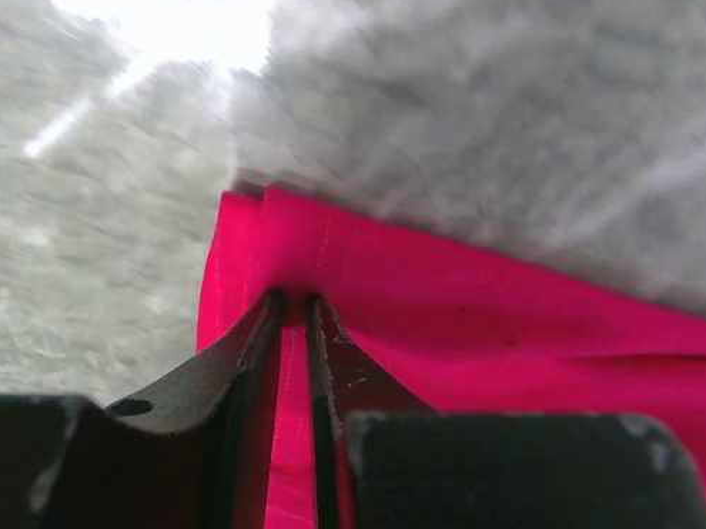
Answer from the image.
Input: Say whether point (378, 391) is located less than 20 cm from the camera that shot this. (Y/N)
Output: Y
Input: need distance point (591, 150) to point (226, 515)
(Unit: cm)
Output: 10.0 cm
Input: how far away is point (251, 240) from the camera in this shot
(Unit: cm)
Output: 13.9 cm
Input: Depth-wise, how much farther is point (614, 331) than point (226, 515) in cm?
Output: 7.2 cm
Input: Please tell me whether point (591, 150) or point (502, 365) is farther from the camera.
Output: point (502, 365)
Input: Give me the depth of point (615, 163). (Unit: cm)
Output: 12.2 cm
